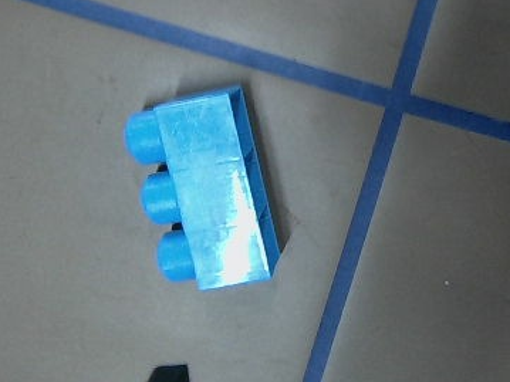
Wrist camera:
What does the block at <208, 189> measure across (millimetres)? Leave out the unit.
59
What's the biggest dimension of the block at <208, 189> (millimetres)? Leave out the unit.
95
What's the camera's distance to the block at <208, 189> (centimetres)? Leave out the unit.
31.7
